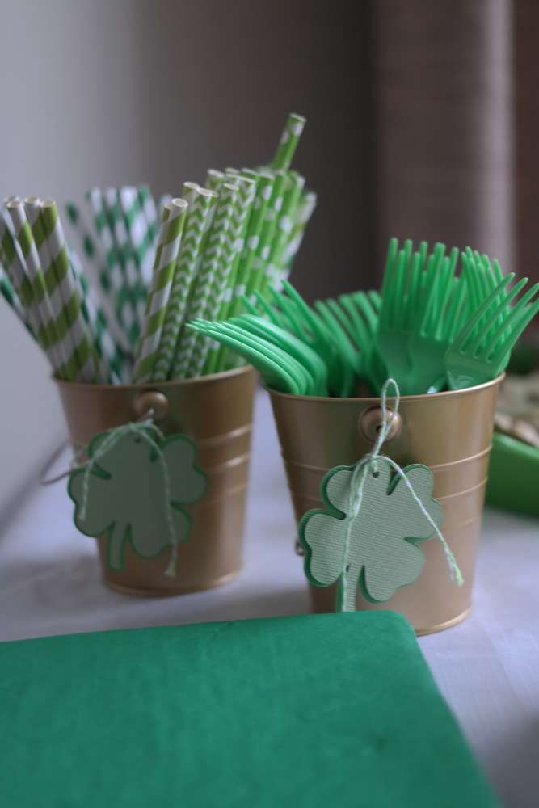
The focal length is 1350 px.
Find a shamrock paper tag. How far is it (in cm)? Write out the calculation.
Position in the image: (370, 531)
Edge pixels: (326, 586), (417, 465)
Size in pixels = sqrt((417 - 326)**2 + (586 - 465)**2) = 151 px
Real size ~ 6.3 cm
Depth = focal length * real size / size in pixels = 1350 * 6.3 / 151 = 56.3 cm
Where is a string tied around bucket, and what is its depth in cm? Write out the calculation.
Position in the image: (402, 475)
Edge pixels: (386, 380), (457, 585)
Size in pixels = sqrt((457 - 386)**2 + (585 - 380)**2) = 217 px
Real size ~ 9.0 cm
Depth = focal length * real size / size in pixels = 1350 * 9.0 / 217 = 56.0 cm
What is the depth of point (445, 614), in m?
0.601
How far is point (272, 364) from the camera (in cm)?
56.0
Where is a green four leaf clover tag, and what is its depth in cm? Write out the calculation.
Position in the image: (137, 490)
Edge pixels: (108, 562), (171, 435)
Size in pixels = sqrt((171 - 108)**2 + (562 - 435)**2) = 142 px
Real size ~ 6.7 cm
Depth = focal length * real size / size in pixels = 1350 * 6.7 / 142 = 63.7 cm
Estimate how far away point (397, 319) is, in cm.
63.1
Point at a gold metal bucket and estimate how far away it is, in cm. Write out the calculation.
Position in the image: (414, 442)
Edge pixels: (344, 398), (470, 607)
Size in pixels = sqrt((470 - 344)**2 + (607 - 398)**2) = 244 px
Real size ~ 10.5 cm
Depth = focal length * real size / size in pixels = 1350 * 10.5 / 244 = 58.1 cm
